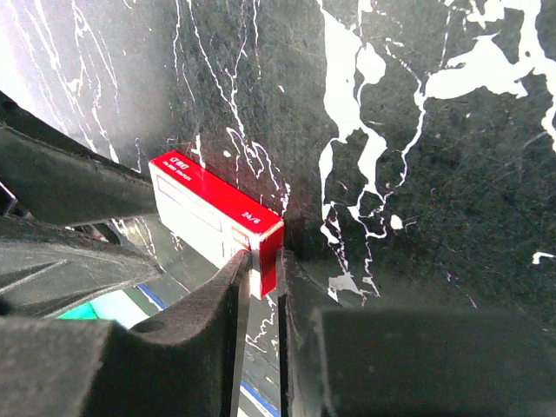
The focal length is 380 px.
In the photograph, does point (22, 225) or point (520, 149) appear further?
point (22, 225)

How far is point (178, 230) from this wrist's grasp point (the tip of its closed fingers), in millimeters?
51

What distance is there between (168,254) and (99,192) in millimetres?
84

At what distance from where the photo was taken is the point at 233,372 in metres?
0.094

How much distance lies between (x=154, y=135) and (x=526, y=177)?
0.157 m

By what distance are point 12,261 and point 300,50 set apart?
133mm

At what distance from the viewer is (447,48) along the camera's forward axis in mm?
75

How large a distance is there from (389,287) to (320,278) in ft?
0.103

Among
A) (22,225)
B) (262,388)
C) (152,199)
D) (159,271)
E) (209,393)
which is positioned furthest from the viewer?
(262,388)

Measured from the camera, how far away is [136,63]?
162 mm

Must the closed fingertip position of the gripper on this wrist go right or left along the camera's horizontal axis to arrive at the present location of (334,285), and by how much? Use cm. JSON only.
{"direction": "right", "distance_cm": 2.8}

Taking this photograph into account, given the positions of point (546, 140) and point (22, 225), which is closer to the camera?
point (546, 140)

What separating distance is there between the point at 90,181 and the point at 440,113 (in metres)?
0.156

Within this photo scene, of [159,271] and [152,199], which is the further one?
[152,199]

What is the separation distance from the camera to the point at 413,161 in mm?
93

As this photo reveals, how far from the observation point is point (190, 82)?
0.464 feet

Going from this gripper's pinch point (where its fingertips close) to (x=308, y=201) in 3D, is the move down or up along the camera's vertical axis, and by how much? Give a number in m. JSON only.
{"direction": "up", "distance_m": 0.022}

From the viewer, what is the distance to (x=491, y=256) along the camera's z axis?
9.1 cm

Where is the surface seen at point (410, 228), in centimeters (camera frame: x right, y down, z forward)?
(3.7, 0.5, 10.4)

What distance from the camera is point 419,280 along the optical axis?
0.366 ft

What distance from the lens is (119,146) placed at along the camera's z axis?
223 mm

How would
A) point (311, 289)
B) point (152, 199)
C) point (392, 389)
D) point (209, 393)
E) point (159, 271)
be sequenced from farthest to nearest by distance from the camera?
point (152, 199) → point (159, 271) → point (311, 289) → point (209, 393) → point (392, 389)

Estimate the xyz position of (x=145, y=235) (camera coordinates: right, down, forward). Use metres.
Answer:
(-0.095, 0.020, 0.271)

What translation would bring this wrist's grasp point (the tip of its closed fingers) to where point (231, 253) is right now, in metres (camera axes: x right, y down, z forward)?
(-0.012, -0.001, 0.004)

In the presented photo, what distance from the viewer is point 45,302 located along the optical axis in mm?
165

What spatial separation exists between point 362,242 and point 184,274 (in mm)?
165

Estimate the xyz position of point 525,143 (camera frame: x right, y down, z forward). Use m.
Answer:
(0.049, -0.013, 0.074)
